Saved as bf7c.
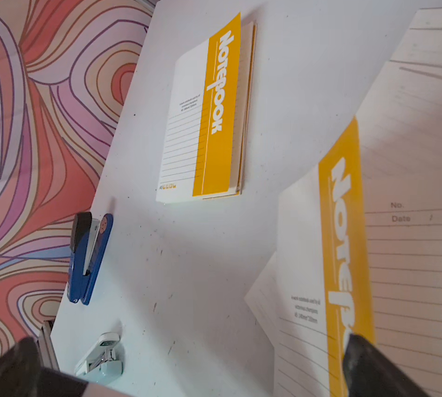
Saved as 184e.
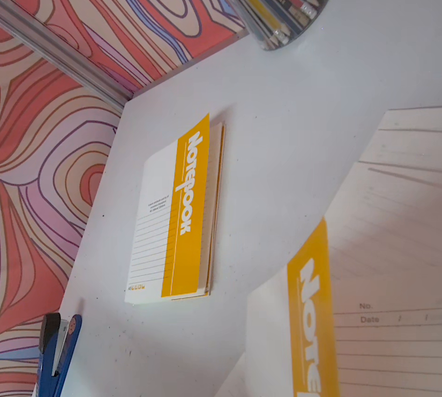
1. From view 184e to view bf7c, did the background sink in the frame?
no
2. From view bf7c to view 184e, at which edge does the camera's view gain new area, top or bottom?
top
